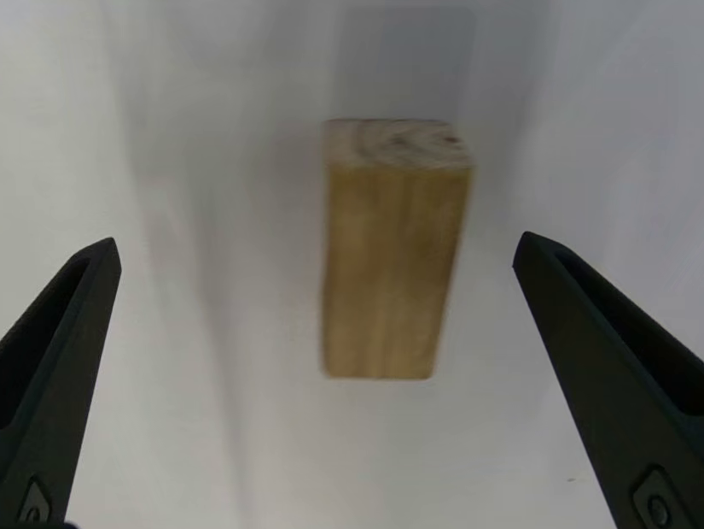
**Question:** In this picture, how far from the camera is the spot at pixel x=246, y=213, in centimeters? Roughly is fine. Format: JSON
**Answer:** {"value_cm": 15}

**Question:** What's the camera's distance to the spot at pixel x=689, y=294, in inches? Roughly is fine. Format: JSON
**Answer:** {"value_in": 7}

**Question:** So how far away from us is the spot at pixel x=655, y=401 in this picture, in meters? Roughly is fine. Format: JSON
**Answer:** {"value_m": 0.09}

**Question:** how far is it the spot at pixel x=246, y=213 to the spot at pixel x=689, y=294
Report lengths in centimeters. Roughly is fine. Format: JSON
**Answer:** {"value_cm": 13}

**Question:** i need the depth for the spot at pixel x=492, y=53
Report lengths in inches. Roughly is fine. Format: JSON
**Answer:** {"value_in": 5}

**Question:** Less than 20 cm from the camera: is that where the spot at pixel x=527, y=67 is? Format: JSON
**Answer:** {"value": true}

